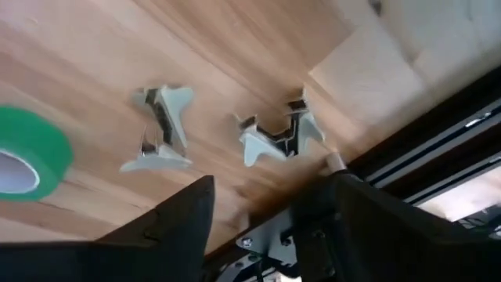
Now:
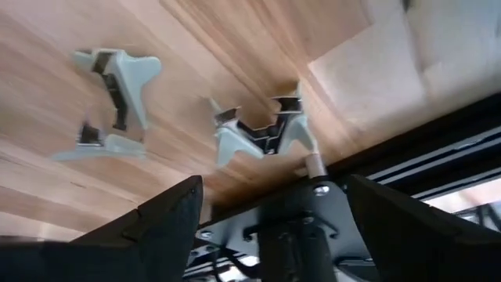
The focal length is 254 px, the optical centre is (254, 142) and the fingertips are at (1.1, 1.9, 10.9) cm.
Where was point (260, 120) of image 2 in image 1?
[278, 125]
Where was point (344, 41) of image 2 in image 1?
[334, 49]
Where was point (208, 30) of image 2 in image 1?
[224, 59]
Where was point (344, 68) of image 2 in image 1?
[341, 71]
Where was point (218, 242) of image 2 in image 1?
[260, 250]
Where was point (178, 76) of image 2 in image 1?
[206, 99]
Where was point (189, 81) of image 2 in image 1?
[215, 101]
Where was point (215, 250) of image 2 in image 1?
[258, 259]
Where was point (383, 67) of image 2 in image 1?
[375, 65]
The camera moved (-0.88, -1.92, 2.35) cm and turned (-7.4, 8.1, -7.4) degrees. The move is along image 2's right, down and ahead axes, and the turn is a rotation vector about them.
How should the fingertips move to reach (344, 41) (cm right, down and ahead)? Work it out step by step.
In image 1: (334, 49)
Lens distortion: small
With the camera's turn undone = (334, 49) rotated by (7.4, -8.1, 7.4) degrees = (313, 23)
Disparity in x = 313 - 344 = -31 px
Pixels from centre = 313 - 254 = 59 px
Depth = (focal length · move right - pixels from centre · move ahead) / disparity = (254 · (-0.88) - 59 · 2.35) / (-31) = (-223.52 - 138.65) / (-31) = -362.17 / (-31) = 11.7 cm
Right of the camera = (x - centre x) · depth / focal length = (344 - 254) · 11.7 / 254 = 4.1 cm
Down from the camera = (y - centre y) · depth / focal length = (41 - 142) · 11.7 / 254 = -4.7 cm
Offset = (right, down, depth) - fingertips = (4.1, -4.7, 11.7) - (1.1, 1.9, 10.9) = (3.0, -6.6, 0.8) cm
Between the fingers? no
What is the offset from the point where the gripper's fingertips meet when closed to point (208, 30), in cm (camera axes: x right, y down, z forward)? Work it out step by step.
In image 1: (224, 59)
Lens distortion: small
With the camera's turn undone = (224, 59) rotated by (7.4, -8.1, 7.4) degrees = (198, 12)
Disparity in y = 12 - 30 = -18 px
Pixels from centre = 12 - 142 = -130 px
Depth = (focal length · move down - pixels from centre · move ahead) / disparity = (254 · (-1.92) - (-130) · 2.35) / (-18) = (-487.68 - (-305.5)) / (-18) = -182.18 / (-18) = 10.1 cm
Right of the camera = (x - centre x) · depth / focal length = (208 - 254) · 10.1 / 254 = -1.8 cm
Down from the camera = (y - centre y) · depth / focal length = (30 - 142) · 10.1 / 254 = -4.5 cm
Offset = (right, down, depth) - fingertips = (-1.8, -4.5, 10.1) - (1.1, 1.9, 10.9) = (-2.9, -6.4, -0.8) cm
Between the fingers? no
